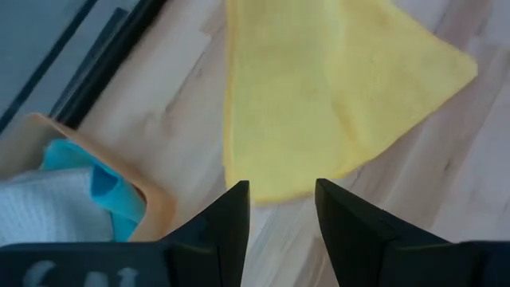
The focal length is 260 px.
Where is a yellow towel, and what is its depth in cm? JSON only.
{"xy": [343, 72], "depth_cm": 28.0}
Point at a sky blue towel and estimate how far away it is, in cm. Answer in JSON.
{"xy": [114, 194], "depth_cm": 22.2}
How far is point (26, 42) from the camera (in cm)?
158.4
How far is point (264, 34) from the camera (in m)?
0.308
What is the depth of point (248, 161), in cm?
28.0
